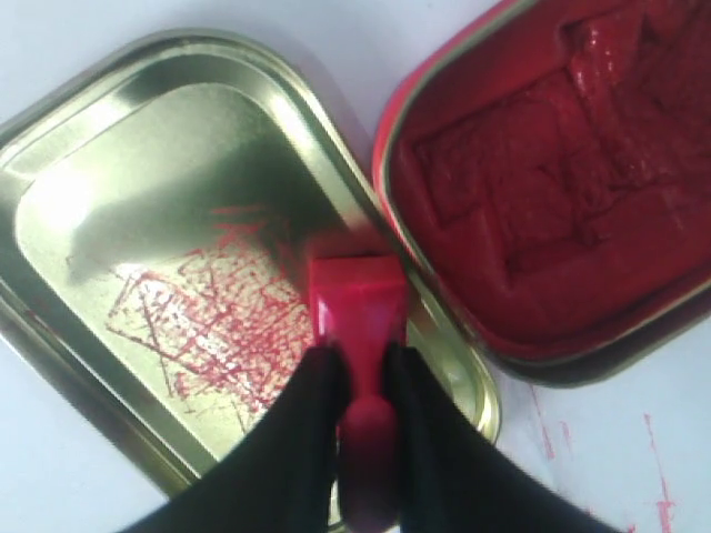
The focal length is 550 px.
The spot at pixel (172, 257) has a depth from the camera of 0.129 m.
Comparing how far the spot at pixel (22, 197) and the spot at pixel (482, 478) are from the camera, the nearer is the spot at pixel (482, 478).
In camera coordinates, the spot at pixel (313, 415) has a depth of 0.087 m.
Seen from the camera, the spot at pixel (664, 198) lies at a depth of 0.129 m.
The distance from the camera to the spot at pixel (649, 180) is 0.128 m.
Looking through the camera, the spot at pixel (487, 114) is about 0.117 m away.
